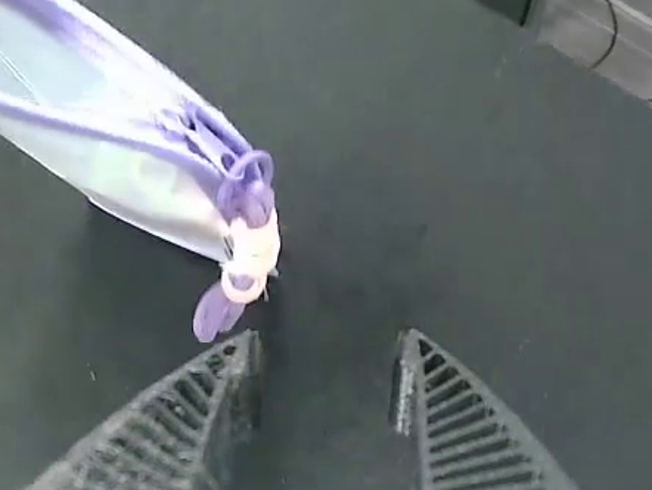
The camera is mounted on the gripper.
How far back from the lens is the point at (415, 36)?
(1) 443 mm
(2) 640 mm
1

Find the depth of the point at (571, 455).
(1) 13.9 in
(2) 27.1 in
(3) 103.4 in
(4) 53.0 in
1

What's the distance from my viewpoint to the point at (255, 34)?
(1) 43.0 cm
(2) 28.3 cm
1

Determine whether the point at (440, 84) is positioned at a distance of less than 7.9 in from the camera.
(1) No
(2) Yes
1

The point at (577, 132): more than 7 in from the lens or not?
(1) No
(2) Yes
2

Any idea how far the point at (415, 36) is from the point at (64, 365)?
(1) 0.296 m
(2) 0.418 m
1

